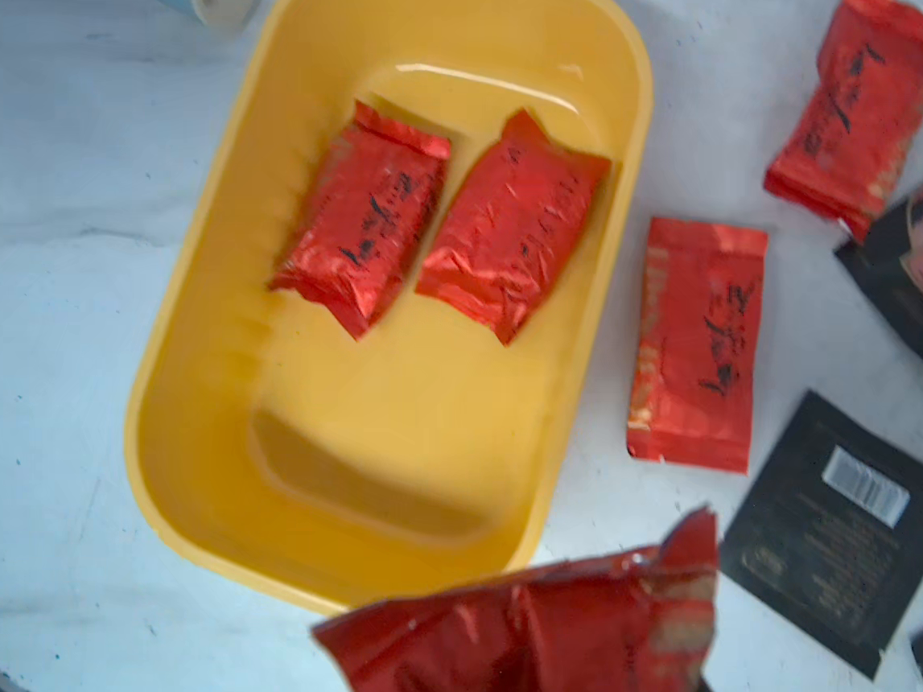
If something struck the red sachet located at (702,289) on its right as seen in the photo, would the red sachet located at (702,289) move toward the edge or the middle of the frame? the middle
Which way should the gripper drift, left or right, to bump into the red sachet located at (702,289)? right
